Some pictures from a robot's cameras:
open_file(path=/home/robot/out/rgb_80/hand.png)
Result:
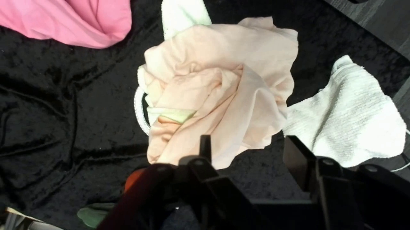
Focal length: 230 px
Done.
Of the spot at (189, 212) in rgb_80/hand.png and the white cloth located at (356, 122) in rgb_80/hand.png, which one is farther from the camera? spot at (189, 212) in rgb_80/hand.png
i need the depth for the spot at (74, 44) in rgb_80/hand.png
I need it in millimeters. 333
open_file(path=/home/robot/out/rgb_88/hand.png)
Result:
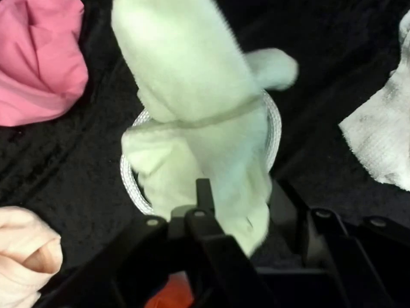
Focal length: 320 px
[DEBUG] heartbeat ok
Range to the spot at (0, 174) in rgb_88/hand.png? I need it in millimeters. 347
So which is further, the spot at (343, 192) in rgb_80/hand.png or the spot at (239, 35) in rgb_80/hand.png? spot at (239, 35) in rgb_80/hand.png
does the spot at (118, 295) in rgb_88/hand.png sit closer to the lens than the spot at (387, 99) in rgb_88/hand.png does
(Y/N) Y.
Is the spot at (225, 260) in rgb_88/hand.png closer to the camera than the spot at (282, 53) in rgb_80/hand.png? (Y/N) Y.
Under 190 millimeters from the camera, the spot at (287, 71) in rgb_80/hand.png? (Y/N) N.
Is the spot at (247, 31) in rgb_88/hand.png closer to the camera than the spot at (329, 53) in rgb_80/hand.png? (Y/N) Y.
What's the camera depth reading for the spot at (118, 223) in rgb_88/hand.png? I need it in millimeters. 373
